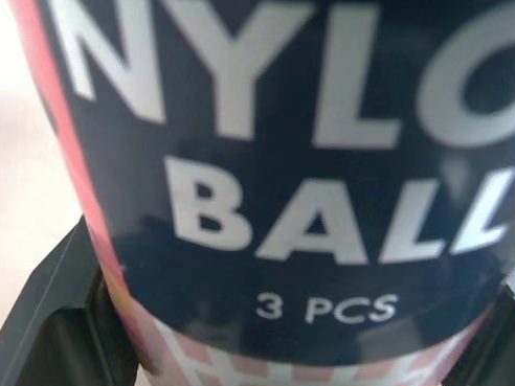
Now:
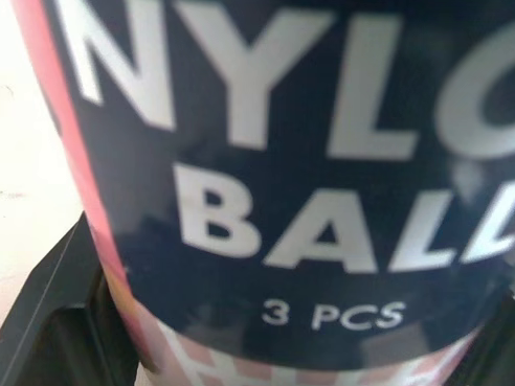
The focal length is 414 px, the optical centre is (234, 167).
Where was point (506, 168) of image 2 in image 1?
moved
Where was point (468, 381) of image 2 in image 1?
on the gripper
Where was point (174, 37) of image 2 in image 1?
moved
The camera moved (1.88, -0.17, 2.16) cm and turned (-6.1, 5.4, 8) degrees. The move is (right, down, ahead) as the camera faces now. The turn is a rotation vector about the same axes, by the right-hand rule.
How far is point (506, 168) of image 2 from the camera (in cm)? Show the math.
In image 1: it moved, so can't triangulate
Depth ≈ 4.4 cm
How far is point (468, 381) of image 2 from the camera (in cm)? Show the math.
In image 1: it moves with the camera, so can't triangulate
Depth ≈ 6.4 cm
